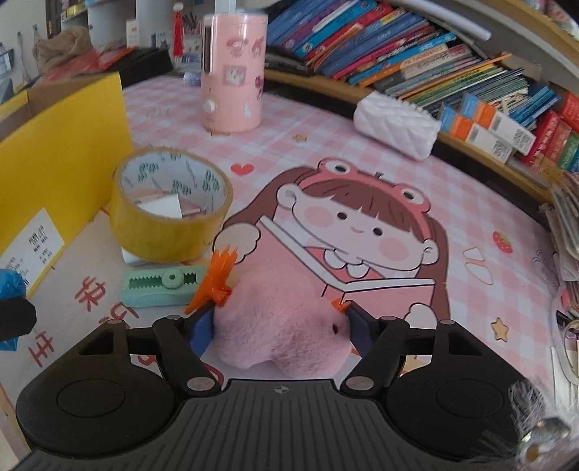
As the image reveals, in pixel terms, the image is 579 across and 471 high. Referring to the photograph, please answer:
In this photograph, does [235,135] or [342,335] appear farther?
[235,135]

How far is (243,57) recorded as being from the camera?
25.7 centimetres

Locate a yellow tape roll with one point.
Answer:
[170,210]

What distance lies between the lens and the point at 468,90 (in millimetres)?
323

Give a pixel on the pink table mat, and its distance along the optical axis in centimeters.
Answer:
[361,181], 28.6 centimeters

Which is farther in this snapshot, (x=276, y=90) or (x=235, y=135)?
(x=276, y=90)

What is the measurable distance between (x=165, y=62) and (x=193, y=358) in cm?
74.3

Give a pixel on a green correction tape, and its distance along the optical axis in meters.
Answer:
(163, 286), 0.161 meters

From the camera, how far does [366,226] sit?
239 millimetres

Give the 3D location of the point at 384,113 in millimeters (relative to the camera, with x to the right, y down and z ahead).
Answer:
(143, -173, 320)

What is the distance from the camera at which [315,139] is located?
1.119 feet

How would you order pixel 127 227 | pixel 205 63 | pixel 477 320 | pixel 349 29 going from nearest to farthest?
1. pixel 127 227
2. pixel 477 320
3. pixel 205 63
4. pixel 349 29

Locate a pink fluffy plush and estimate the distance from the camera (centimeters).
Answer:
(282,326), 10.9 centimeters

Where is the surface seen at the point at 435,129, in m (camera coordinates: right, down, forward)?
(0.217, -0.155, 0.307)

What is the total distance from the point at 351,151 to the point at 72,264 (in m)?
0.335

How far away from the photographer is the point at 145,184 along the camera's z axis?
0.197 meters

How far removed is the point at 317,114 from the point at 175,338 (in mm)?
417

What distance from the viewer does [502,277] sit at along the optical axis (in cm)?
21.3

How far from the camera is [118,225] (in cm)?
15.7

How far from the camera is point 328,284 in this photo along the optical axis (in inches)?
7.62

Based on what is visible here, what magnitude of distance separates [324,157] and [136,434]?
1.047 feet
